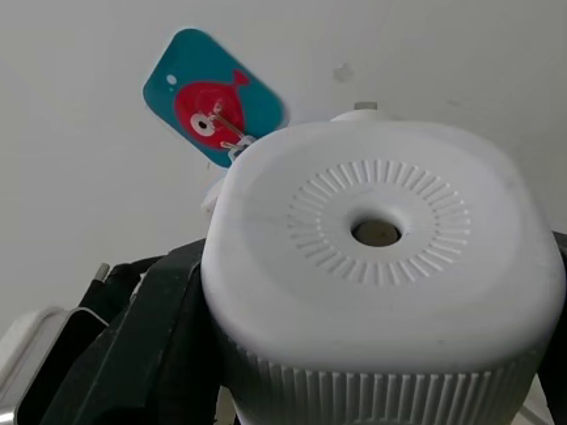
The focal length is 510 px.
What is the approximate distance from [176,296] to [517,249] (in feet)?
0.167

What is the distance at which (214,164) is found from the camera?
35.5 cm

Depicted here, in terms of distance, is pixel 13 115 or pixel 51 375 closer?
pixel 51 375

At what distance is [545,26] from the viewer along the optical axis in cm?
22.6

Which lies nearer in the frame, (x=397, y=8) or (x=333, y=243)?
(x=333, y=243)

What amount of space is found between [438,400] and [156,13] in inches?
11.20

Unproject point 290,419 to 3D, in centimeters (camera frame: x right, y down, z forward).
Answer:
(0.1, 3.1, 7.8)

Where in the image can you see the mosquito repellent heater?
(379, 297)

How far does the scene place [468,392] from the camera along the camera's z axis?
6.9cm

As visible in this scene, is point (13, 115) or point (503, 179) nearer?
point (503, 179)

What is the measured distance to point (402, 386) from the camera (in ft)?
0.223

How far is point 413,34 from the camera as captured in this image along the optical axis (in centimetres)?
25.2

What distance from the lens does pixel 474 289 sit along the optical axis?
71 mm

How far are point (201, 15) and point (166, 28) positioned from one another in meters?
0.026

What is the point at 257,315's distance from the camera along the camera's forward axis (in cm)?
7.1

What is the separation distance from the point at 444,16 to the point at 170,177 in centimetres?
22.3

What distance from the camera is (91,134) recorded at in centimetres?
38.0

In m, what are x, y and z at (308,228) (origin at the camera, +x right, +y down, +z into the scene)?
(0.004, 0.002, 0.083)
